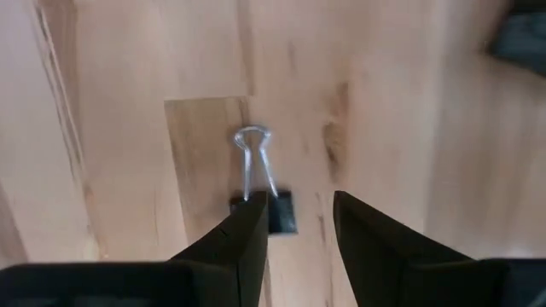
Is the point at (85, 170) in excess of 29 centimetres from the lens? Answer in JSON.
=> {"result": false}
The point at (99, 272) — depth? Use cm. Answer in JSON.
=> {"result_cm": 3}
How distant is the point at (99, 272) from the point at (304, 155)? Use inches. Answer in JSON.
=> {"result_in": 4}
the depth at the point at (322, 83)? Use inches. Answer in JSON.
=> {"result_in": 5}
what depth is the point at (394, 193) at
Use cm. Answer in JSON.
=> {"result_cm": 14}
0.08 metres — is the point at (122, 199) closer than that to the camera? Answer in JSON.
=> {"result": false}
